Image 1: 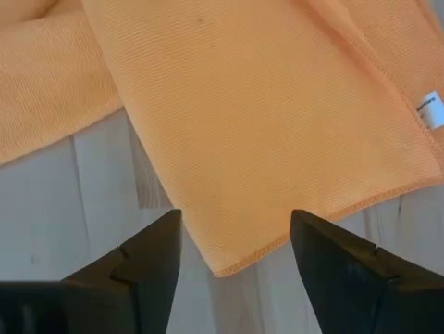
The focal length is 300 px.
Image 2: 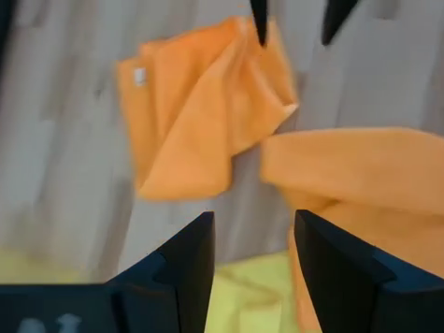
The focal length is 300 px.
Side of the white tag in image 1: right.
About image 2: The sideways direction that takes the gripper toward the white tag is left.
